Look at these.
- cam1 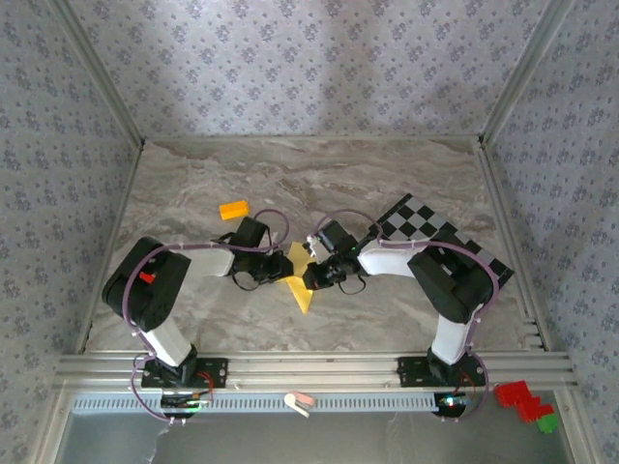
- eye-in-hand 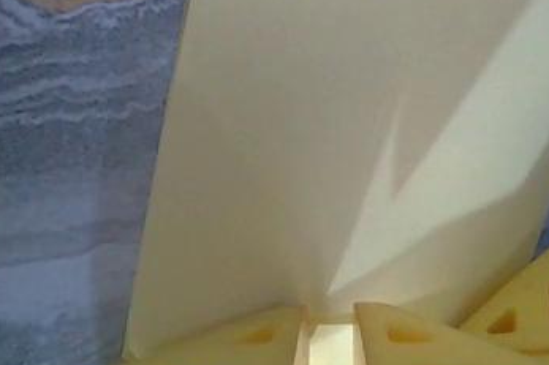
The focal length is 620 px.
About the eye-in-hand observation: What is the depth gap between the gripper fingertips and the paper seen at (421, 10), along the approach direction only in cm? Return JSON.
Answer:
{"value_cm": 1.9}
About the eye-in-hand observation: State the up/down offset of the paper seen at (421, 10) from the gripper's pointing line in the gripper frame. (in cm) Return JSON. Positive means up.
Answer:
{"up_cm": 4.5}
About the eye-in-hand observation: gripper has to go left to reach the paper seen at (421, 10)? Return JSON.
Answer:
{"value": false}
